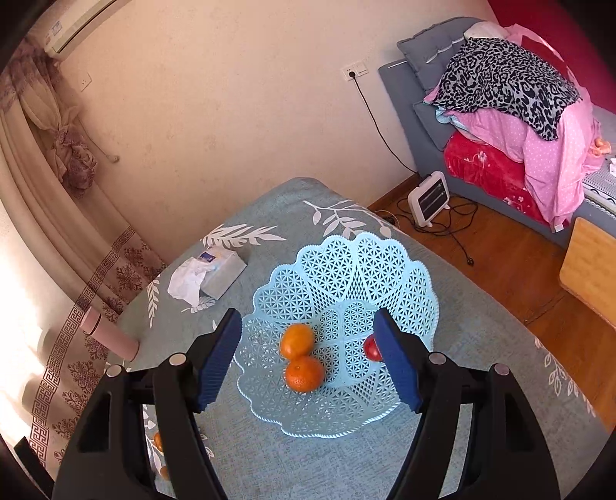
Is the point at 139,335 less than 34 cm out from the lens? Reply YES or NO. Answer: NO.
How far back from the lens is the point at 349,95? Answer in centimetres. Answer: 113.8 cm.
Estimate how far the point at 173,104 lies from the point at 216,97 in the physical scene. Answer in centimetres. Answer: 22.5 cm.
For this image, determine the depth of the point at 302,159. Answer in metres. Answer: 1.240 m.
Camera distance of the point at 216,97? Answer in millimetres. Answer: 935 mm.
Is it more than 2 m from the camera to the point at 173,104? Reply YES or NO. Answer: NO.
